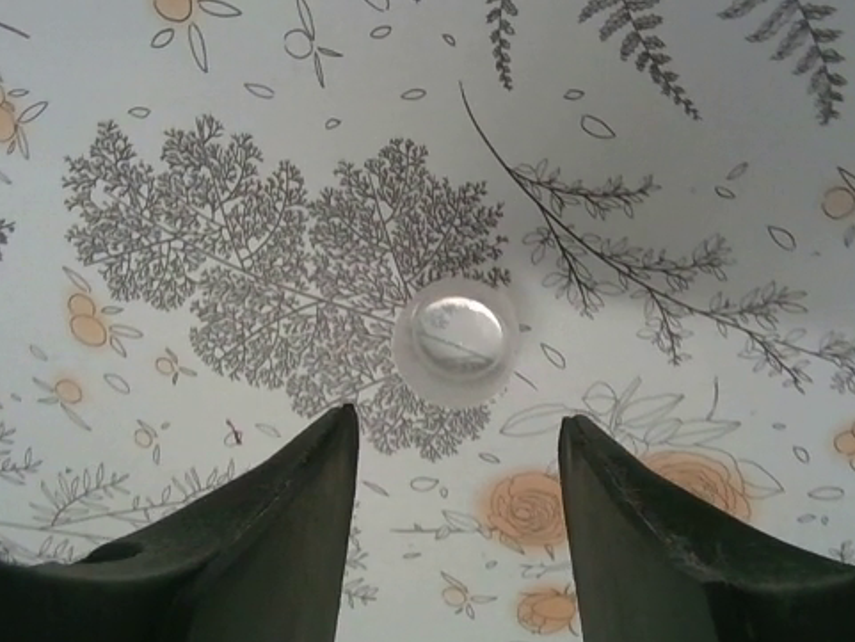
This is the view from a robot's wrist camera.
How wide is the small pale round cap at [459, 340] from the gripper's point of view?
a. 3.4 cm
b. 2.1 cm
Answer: a
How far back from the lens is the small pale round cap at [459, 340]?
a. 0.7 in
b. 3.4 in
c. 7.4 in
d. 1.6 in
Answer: c
